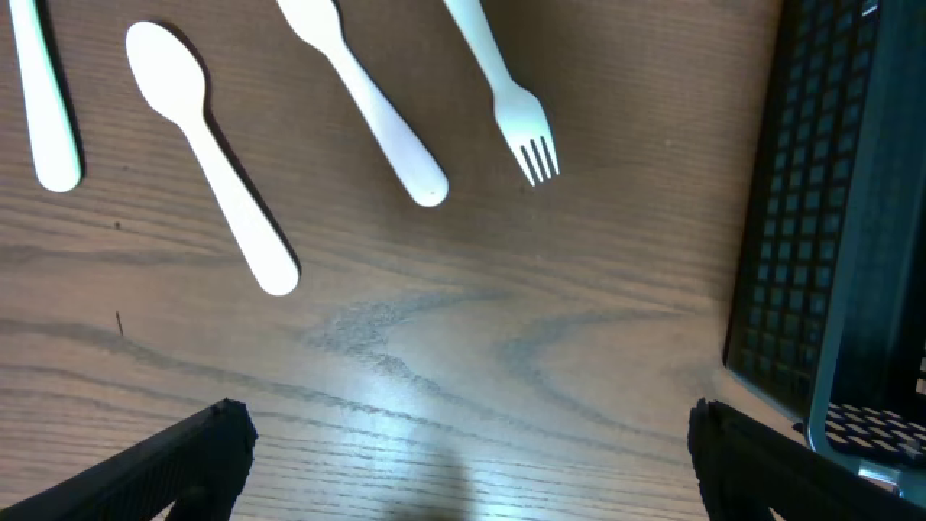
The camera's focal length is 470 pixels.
| closer_to_gripper the white spoon located at column 165, row 65 vs the fork located at column 518, row 115 | The fork. |
| the white plastic handle located at column 268, row 258 lateral offset relative to the gripper | Left 111 millimetres. |
| the black basket located at column 828, row 317 left-right relation to gripper | Right. |
| distance camera to the white plastic handle located at column 268, row 258 | 262 millimetres. |
| the black basket located at column 828, row 317 forward offset from the fingertips along the gripper's pointing direction | 95 millimetres. |
